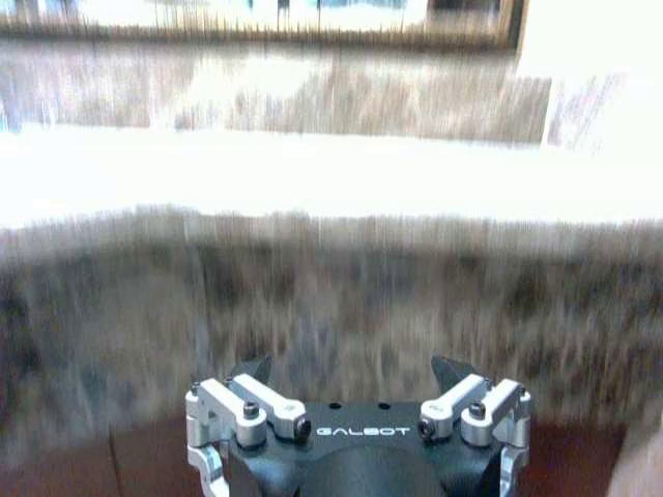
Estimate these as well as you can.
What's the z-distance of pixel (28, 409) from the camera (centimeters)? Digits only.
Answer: 45.8
